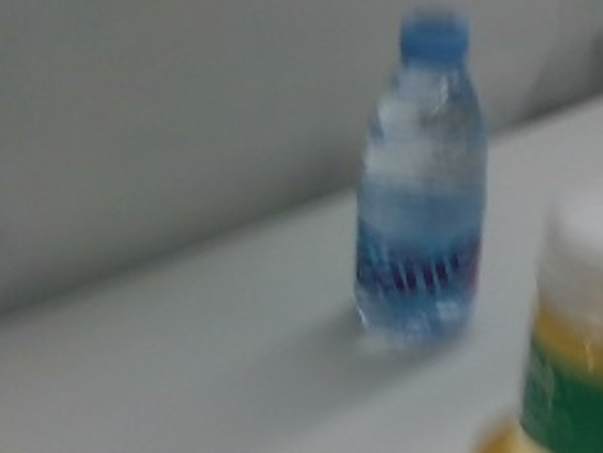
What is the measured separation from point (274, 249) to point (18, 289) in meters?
0.131

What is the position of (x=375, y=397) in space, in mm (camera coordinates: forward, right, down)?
(473, 32, 73)

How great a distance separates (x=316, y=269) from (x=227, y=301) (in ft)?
0.157

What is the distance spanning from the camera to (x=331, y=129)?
0.683 meters

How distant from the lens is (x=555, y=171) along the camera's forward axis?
2.347ft

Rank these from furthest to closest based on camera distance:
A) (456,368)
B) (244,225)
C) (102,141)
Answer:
1. (244,225)
2. (102,141)
3. (456,368)

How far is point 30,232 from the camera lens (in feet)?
1.833

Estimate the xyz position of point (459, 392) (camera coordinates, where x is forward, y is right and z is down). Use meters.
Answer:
(0.471, 0.067, 0.071)

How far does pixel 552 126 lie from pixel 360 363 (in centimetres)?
32.8

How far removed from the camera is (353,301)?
541 millimetres

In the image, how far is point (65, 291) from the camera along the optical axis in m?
0.584

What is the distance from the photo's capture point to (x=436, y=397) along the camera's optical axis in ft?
1.539

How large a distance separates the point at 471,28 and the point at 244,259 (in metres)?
0.271

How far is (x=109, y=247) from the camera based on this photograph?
59.7cm

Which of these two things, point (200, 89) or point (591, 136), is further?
point (591, 136)

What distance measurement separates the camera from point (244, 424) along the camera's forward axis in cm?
46.6

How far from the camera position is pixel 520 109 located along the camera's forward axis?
2.673ft

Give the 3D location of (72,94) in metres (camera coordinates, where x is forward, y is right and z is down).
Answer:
(0.541, -0.110, -0.063)

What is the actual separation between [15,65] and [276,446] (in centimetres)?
21.1

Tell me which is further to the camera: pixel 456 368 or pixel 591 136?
pixel 591 136

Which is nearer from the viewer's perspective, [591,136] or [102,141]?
[102,141]

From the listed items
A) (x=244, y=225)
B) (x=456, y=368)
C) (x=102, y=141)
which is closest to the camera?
(x=456, y=368)

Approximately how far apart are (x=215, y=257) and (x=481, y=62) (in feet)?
0.943
